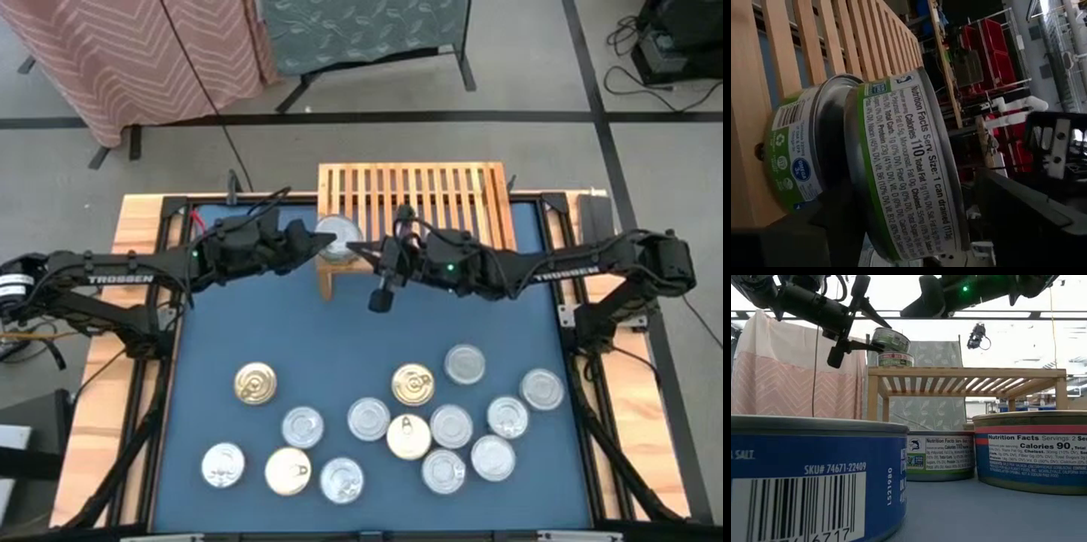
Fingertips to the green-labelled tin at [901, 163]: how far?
2.6 centimetres

